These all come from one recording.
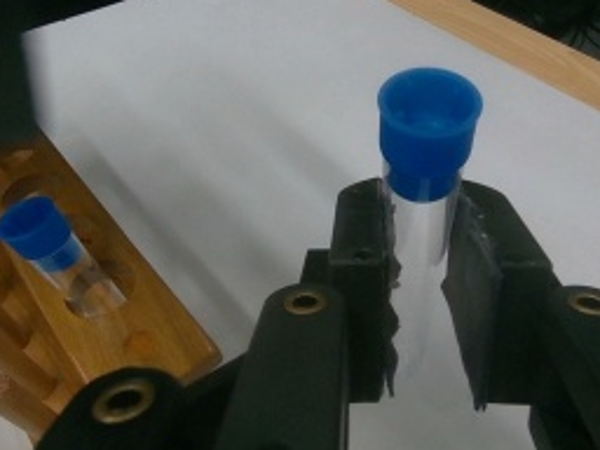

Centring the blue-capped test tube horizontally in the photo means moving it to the right.
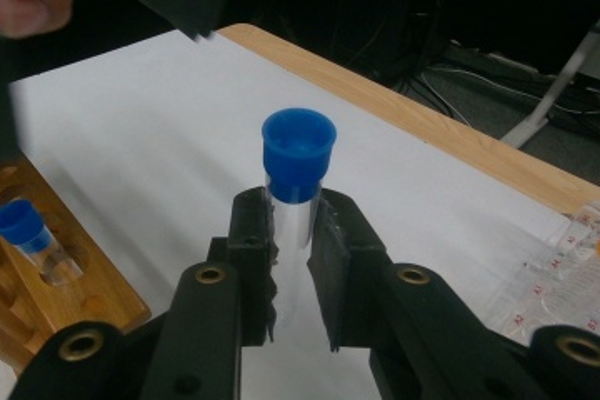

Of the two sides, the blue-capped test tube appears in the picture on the left.
